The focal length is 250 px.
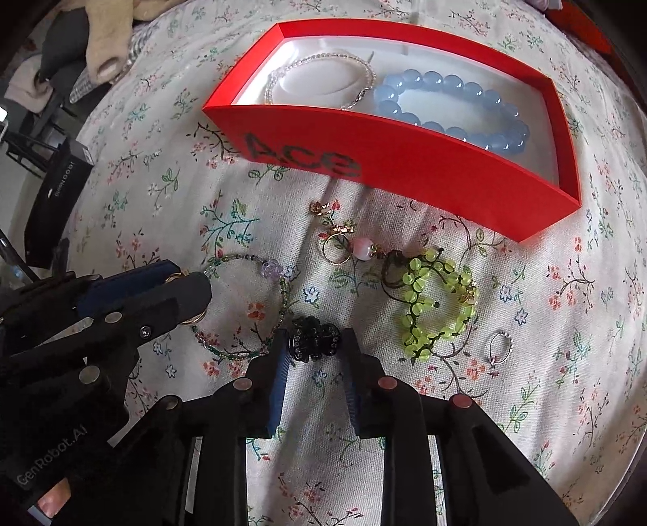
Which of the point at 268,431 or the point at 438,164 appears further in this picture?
the point at 438,164

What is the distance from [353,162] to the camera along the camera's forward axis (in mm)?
114

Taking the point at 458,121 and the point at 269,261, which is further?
the point at 269,261

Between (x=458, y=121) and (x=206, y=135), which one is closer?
(x=458, y=121)

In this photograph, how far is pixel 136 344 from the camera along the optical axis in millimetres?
69

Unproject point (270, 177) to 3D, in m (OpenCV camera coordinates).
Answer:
(-0.029, -0.061, 0.147)

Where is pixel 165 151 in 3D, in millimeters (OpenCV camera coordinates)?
(-127, -103, 163)

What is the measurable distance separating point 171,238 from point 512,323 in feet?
0.724

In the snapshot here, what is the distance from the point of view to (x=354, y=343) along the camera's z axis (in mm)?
106

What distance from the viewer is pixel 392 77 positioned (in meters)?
0.093

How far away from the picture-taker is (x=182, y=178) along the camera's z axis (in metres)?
0.157

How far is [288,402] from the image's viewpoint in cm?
12.0

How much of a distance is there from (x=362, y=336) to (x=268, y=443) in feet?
0.271

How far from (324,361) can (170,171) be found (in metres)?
0.177

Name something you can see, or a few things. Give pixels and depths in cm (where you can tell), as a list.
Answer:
- small silver ring (502, 348)
- small gold charm (324, 208): 13.7 cm
- black beaded ring (313, 343)
- black box (57, 194)
- blue bead bracelet (453, 105)
- green bead bracelet (437, 304)

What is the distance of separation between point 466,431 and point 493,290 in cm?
8.2

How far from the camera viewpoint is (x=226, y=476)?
4.2 centimetres

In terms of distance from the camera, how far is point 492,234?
11.1 cm
